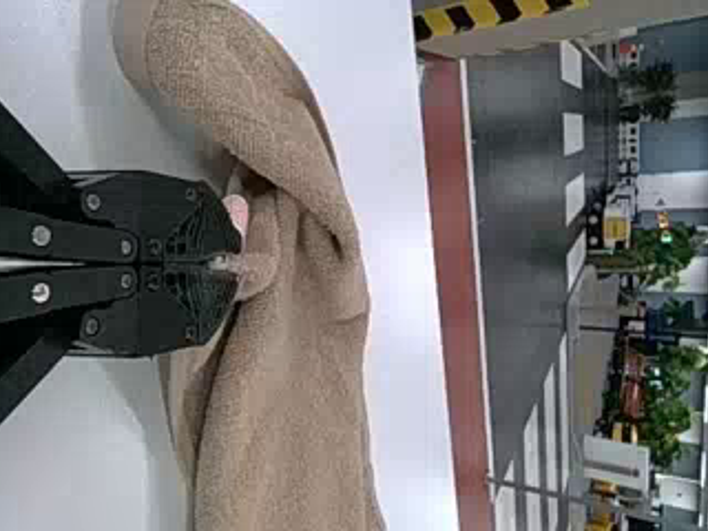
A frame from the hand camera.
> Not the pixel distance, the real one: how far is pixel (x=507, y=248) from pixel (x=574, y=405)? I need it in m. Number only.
4.19
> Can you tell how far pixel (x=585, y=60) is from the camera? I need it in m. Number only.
7.67
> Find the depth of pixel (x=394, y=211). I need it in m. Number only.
0.45
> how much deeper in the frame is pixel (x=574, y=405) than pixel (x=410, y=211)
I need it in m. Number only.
6.25
